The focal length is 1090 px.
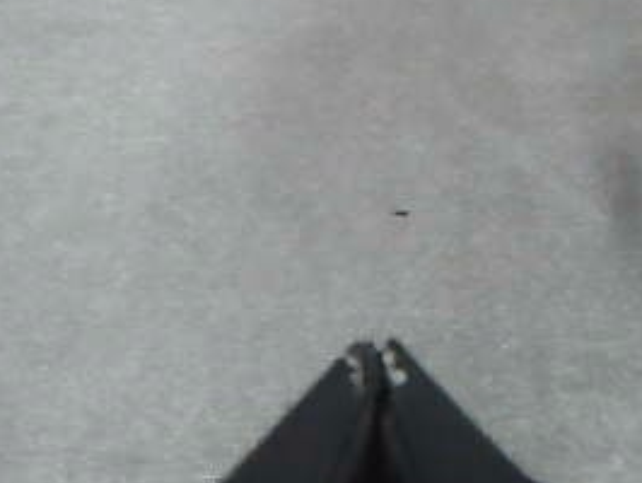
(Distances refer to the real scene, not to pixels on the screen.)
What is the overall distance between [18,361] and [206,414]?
0.048 meters

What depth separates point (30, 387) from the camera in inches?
10.17

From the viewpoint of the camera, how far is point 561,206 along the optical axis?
298mm

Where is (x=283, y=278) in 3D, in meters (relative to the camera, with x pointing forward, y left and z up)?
(0.281, 0.009, -0.009)

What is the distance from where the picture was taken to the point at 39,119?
0.333 metres

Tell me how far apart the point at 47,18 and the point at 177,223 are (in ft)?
0.388

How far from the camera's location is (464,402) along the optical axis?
0.251 meters

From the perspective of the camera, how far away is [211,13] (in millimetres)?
375

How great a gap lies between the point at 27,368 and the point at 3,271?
0.114 ft

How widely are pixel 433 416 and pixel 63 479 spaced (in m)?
0.150

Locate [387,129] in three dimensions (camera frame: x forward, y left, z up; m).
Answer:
(0.325, -0.020, 0.034)

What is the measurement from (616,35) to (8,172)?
0.199 metres

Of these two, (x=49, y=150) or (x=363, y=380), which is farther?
(x=49, y=150)

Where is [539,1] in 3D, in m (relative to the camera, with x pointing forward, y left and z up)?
(0.376, -0.077, 0.084)

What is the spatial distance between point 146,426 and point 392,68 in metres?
0.151

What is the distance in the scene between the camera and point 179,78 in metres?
0.346

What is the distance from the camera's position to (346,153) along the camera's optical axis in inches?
12.51

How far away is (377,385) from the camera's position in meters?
0.117

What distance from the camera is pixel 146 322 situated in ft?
0.891
